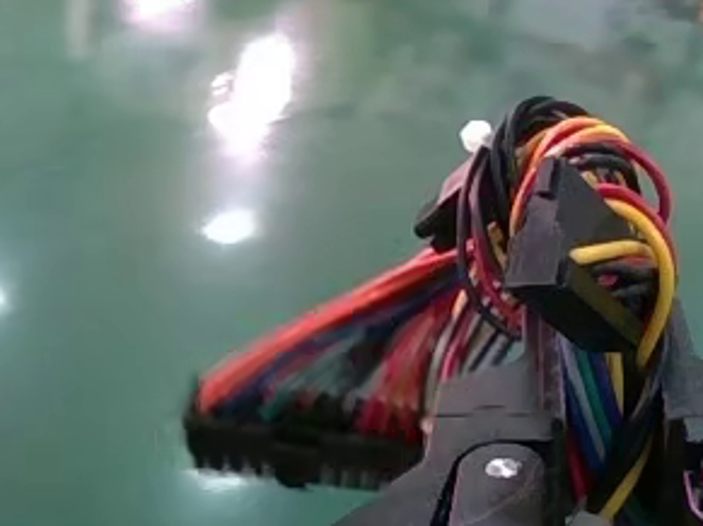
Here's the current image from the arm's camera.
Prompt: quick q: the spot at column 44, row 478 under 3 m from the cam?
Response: Yes

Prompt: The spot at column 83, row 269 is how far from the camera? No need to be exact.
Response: I'd say 2.6 m.

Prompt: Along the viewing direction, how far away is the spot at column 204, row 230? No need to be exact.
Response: Maybe 2.9 m.

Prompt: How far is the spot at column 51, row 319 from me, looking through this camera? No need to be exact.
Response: Depth: 2.4 m.

